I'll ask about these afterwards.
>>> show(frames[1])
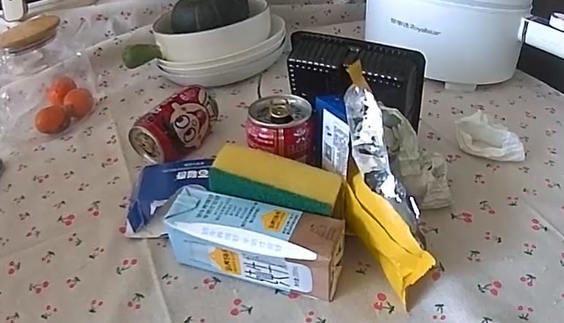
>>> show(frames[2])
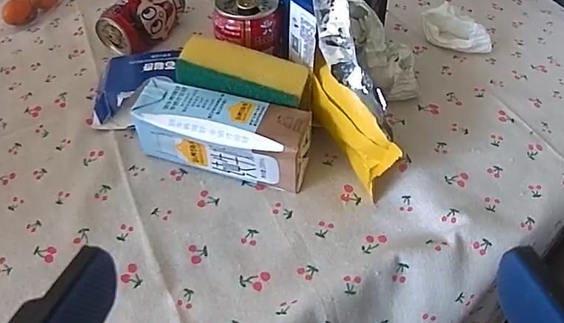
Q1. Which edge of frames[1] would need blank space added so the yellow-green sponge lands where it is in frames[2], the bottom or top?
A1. bottom

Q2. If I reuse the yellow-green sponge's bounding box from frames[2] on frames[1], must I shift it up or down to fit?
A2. down

